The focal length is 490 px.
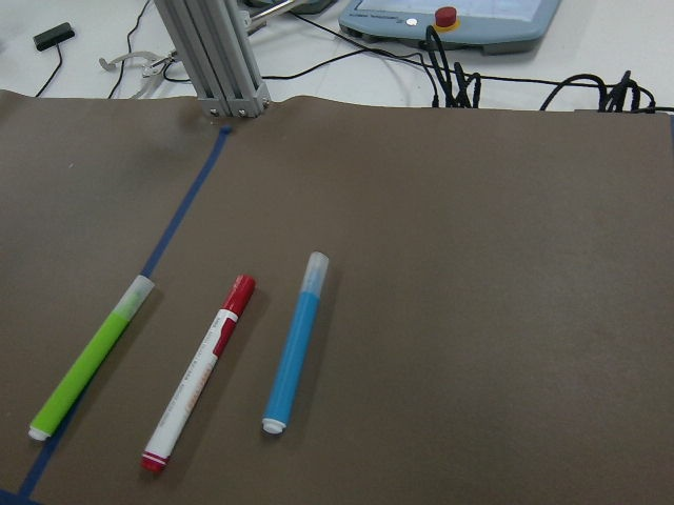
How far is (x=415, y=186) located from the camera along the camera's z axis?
1.218ft

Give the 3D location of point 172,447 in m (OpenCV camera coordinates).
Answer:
(-0.105, 0.126, 0.310)

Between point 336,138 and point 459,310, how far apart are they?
0.183m

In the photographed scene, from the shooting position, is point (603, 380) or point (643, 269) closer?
point (603, 380)

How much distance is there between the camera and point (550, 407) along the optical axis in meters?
0.278

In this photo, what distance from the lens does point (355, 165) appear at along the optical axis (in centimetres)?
39.3

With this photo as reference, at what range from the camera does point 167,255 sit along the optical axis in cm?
39.0

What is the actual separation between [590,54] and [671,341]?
1.268 feet

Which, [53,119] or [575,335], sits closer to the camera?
[575,335]

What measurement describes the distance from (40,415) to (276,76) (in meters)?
0.473

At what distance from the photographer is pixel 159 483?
305mm

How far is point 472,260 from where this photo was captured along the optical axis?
332 millimetres

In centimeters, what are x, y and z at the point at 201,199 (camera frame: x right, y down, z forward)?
(-11.5, -4.3, 41.1)

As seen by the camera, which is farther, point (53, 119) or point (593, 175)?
point (53, 119)

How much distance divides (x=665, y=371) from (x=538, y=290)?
8.0 centimetres

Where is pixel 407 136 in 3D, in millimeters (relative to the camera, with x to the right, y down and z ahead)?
(57, -93, 396)

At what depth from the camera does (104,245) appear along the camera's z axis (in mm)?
409

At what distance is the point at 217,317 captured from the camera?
13.55 inches

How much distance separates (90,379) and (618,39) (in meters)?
0.624

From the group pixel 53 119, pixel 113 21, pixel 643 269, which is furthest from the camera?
pixel 113 21

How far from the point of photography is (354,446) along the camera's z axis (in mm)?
291

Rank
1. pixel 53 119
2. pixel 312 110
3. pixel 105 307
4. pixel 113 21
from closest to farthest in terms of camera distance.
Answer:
1. pixel 105 307
2. pixel 312 110
3. pixel 53 119
4. pixel 113 21

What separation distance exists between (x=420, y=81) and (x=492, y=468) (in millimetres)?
436
